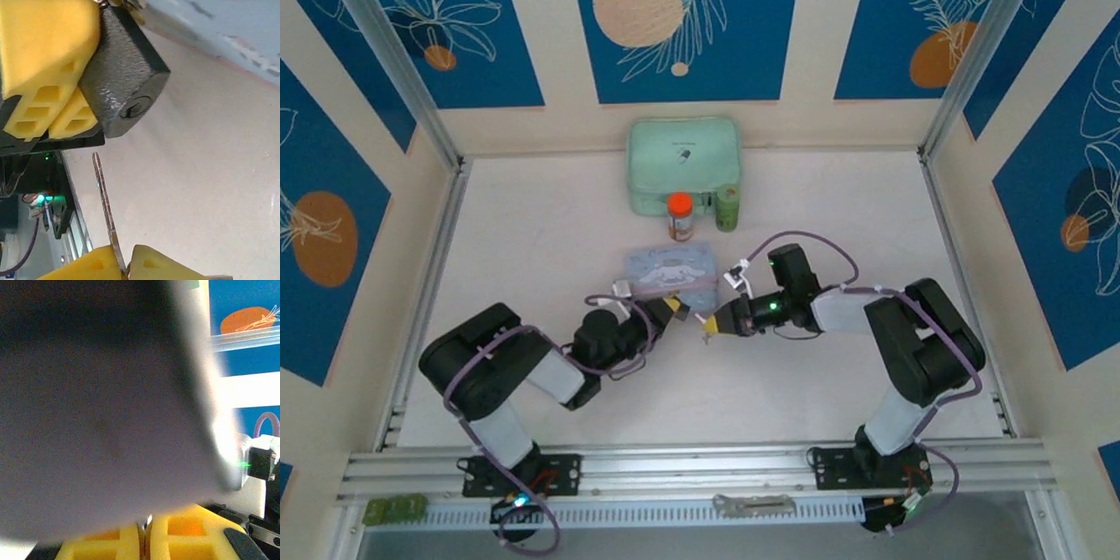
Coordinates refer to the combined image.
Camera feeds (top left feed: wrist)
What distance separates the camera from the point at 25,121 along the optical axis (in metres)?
0.12

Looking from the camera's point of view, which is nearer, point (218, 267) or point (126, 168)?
point (218, 267)

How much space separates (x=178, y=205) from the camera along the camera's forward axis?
205 mm

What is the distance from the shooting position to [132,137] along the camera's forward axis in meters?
0.27

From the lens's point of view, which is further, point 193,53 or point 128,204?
point 128,204

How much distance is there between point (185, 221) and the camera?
199mm

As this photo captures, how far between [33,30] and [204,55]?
0.12 m

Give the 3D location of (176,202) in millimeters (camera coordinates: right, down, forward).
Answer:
(23, 39, 207)

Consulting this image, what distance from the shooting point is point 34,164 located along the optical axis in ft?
1.49

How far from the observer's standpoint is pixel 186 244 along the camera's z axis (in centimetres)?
19.6

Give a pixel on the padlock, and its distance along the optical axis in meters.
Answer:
(124, 72), 0.098 meters

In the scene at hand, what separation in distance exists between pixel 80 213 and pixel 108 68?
0.981 feet

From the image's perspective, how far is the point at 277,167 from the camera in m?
0.14

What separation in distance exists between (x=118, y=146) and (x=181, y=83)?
0.10 metres

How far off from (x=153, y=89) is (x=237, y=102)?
8.2 centimetres

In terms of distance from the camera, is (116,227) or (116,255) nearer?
(116,255)

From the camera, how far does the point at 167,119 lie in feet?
0.73

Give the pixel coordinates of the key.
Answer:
[104, 198]

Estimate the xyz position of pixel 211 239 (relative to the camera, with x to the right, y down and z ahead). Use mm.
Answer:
(38, 53, 177)
